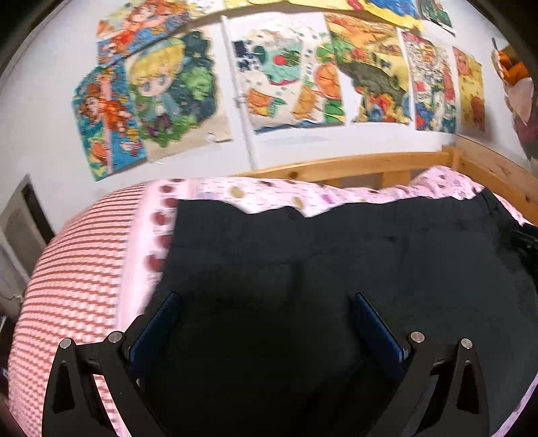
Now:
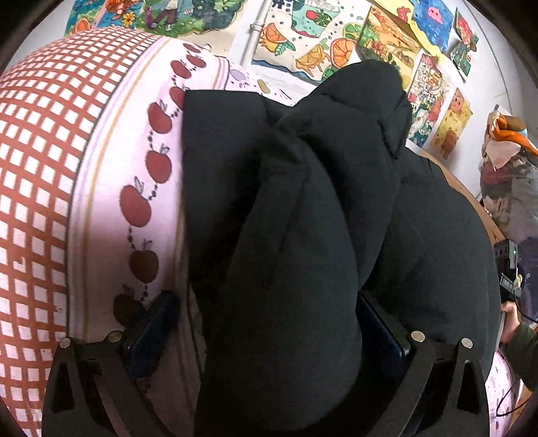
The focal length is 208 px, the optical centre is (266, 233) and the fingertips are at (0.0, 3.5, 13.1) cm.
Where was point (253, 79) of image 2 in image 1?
[225, 190]
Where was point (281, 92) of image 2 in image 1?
[261, 184]
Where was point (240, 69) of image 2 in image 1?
[209, 187]
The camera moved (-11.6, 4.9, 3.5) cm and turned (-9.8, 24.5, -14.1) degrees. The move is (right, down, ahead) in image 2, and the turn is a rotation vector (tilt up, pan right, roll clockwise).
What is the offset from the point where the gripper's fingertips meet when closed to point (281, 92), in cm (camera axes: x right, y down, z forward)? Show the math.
In image 1: (261, 184)
Lens distortion: significant, but it mostly cancels in the depth
Without the rotation = (261, 184) rotated by (9.8, -24.5, 14.1) degrees = (182, 125)
Parallax in x = 182 − 281 = -99 px
Pixels from centre = 182 − 266 = -84 px
Depth = (focal length × move right − pixels from centre × move ahead) ÷ parallax = (208 × (-11.6) − (-84) × 3.5) ÷ (-99) = (-2412.8 − (-294)) ÷ (-99) = -2118.8 ÷ (-99) = 21.4 cm
Right of the camera ≈ 1.9 cm
Down from the camera ≈ -17.6 cm
From the fingertips = (right, down, depth) − fingertips = (1.9, -17.6, 21.4) − (0.0, 3.5, 13.1) = (1.9, -21.1, 8.3) cm
If I closed now, would that point be between the fingertips? no
